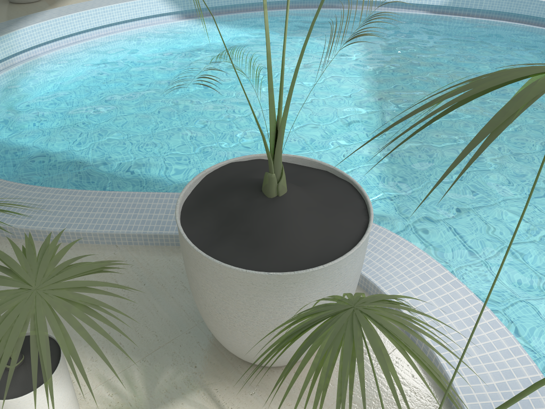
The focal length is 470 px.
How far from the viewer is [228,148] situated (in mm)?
3654

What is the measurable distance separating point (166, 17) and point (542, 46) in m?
4.71

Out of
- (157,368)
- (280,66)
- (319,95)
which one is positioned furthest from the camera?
(280,66)

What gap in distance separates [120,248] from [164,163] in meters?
1.23

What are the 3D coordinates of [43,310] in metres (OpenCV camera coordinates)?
(-0.50, 0.23, 1.03)

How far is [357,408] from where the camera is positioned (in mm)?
1698

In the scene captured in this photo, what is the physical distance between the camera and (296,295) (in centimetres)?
140

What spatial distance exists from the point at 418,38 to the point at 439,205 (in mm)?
3487

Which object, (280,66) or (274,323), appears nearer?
(274,323)

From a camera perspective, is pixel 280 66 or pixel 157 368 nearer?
pixel 157 368

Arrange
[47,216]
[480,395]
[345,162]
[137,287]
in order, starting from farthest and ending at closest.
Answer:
[345,162]
[47,216]
[137,287]
[480,395]

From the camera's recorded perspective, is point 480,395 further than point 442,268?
No

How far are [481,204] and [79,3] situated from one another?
5085 mm

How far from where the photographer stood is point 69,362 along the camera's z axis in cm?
103

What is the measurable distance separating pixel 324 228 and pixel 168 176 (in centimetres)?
207

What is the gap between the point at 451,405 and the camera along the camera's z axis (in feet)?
5.61

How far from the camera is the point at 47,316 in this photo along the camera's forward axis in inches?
40.4

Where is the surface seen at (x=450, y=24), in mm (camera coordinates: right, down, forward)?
(2390, -2419, 6336)

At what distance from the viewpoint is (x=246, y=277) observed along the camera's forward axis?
136cm

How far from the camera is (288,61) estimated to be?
515 cm

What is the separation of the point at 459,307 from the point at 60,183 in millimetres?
2629

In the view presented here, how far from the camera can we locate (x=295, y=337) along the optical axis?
101 cm

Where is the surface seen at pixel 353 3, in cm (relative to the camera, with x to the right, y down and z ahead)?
(117, -292, 688)
